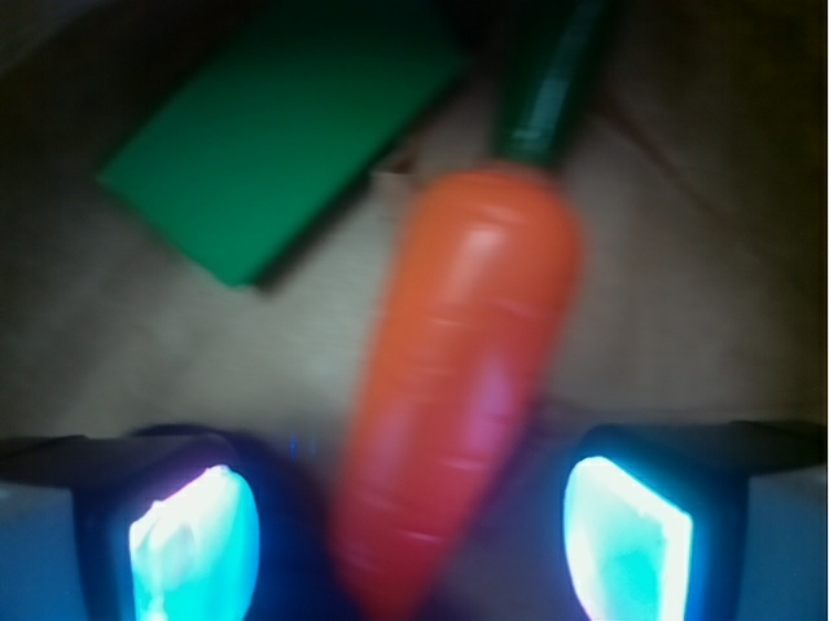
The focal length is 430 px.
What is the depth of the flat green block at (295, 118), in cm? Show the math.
Actual size ≈ 3.1 cm
Edges: (224, 50), (358, 178)
Apparent size = √((358 − 224)² + (178 − 50)²) = 185 px
Depth = focal length × actual size / apparent size = 430 × 3.1 / 185 = 7.2 cm
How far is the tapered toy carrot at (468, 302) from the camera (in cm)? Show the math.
Actual size ≈ 2.8 cm
Edges: (391, 277), (558, 332)
Apparent size = √((558 − 391)² + (332 − 277)²) = 176 px
Depth = focal length × actual size / apparent size = 430 × 2.8 / 176 = 6.8 cm
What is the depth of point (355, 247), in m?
0.088
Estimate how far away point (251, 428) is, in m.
0.086
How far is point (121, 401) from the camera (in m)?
0.087
